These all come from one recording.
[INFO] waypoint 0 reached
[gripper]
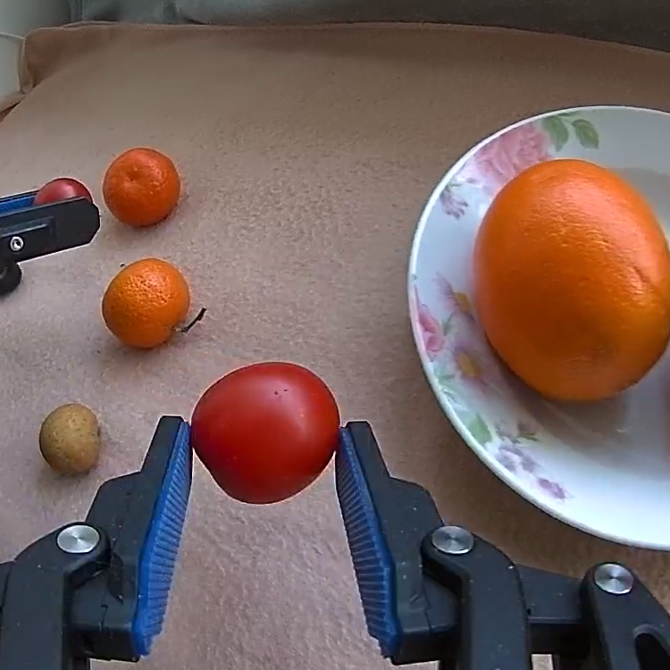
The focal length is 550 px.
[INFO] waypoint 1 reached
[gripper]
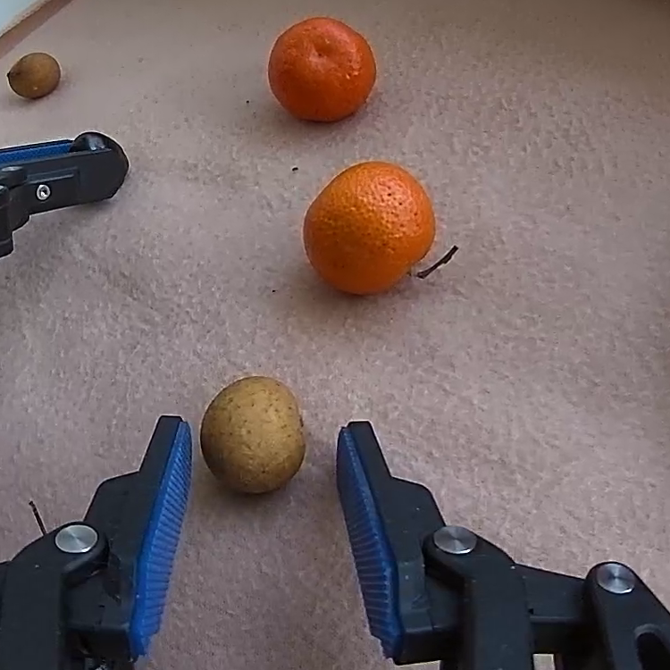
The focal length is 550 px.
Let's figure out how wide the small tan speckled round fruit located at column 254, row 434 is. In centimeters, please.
2.4
